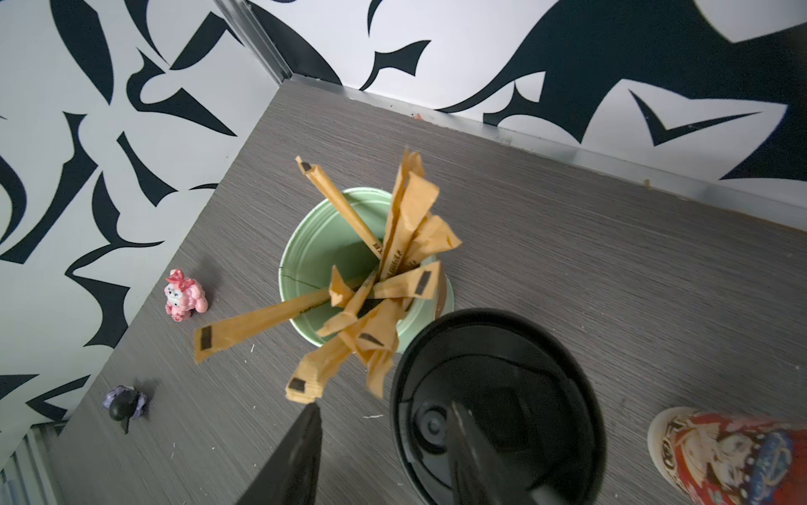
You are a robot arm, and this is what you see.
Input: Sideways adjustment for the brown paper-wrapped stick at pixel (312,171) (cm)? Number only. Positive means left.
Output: 5.2
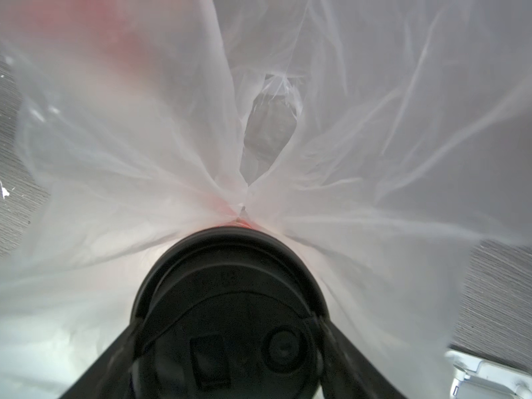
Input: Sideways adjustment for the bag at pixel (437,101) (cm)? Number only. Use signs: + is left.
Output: -22.6
